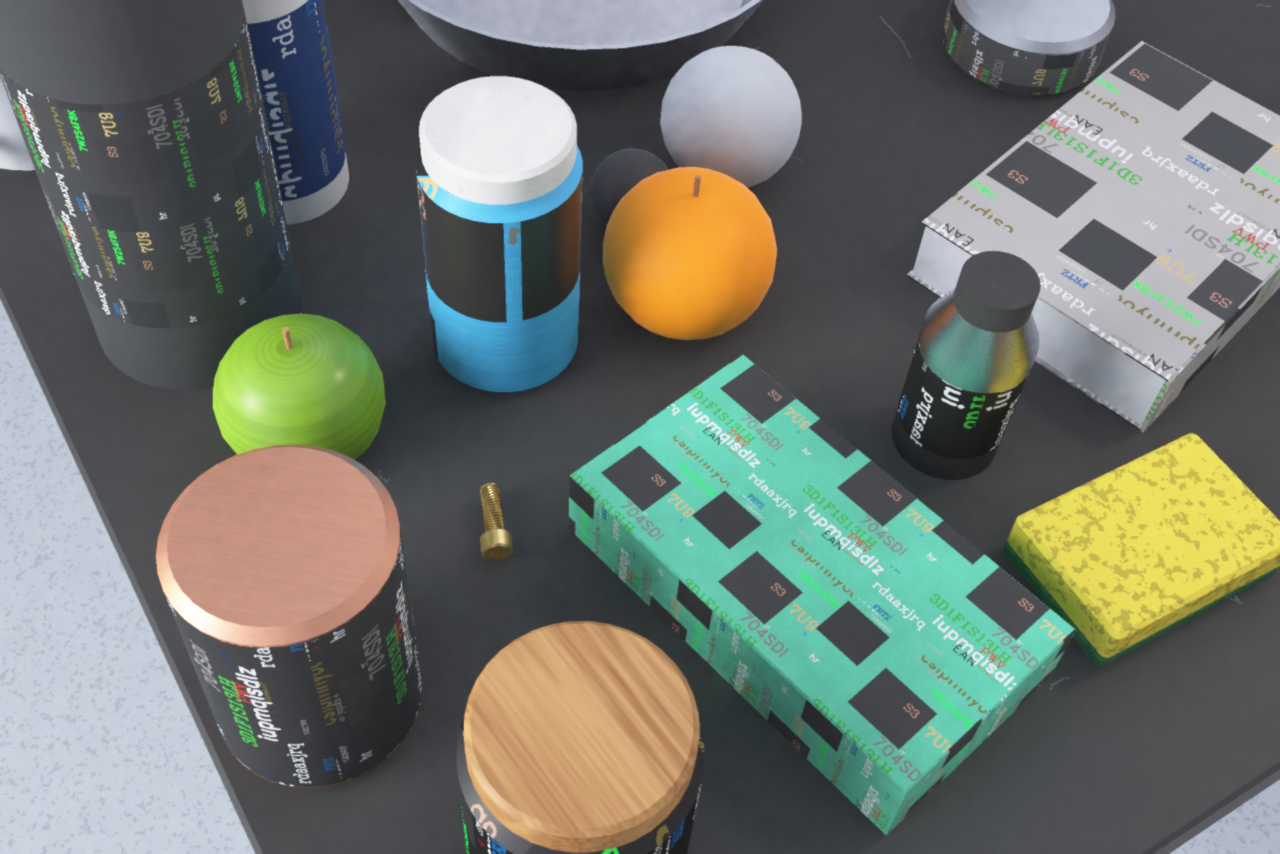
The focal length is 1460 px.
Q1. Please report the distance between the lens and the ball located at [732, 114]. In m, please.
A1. 0.658

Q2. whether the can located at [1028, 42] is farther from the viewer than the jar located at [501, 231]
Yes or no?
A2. yes

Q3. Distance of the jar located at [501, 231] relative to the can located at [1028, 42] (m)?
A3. 0.338

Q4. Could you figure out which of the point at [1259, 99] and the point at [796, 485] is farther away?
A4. point at [1259, 99]

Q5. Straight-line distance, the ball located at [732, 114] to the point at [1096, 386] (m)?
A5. 0.202

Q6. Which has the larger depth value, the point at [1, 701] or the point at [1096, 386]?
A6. point at [1, 701]

